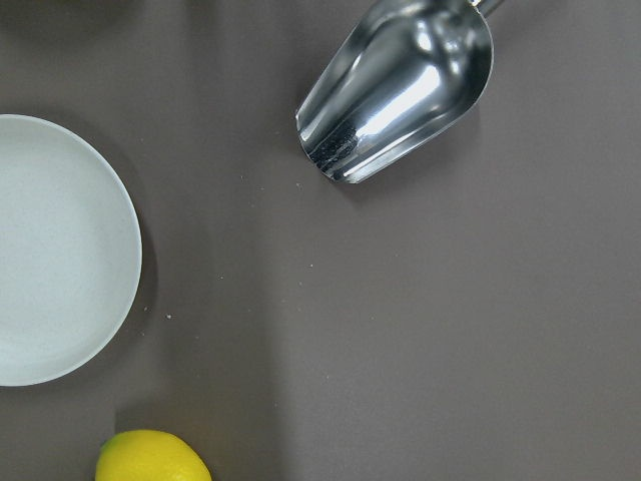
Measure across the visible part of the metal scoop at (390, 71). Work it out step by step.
Physical span ≈ 9.6 cm
Opposite edges: (346, 38), (456, 120)
Span in pixels = √((456 − 346)² + (120 − 38)²) = 137 px
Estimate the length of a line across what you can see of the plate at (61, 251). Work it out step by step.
Physical span ≈ 18.1 cm
Opposite edges: (71, 132), (71, 372)
Span in pixels = 372 − 132 = 240 px
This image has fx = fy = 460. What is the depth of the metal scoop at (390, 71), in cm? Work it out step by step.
Depth = focal length × physical span / span in pixels = 460 × 9.6 / 137 = 32.2 cm
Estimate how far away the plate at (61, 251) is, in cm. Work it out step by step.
Depth = focal length × physical span / span in pixels = 460 × 18.1 / 240 = 34.7 cm
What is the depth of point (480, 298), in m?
0.354
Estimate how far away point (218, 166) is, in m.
0.359
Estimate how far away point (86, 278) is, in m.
0.363
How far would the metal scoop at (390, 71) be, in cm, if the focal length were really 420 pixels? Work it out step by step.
Depth = focal length × physical span / span in pixels = 420 × 9.6 / 137 = 29.4 cm
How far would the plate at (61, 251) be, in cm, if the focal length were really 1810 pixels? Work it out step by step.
Depth = focal length × physical span / span in pixels = 1810 × 18.1 / 240 = 136.5 cm
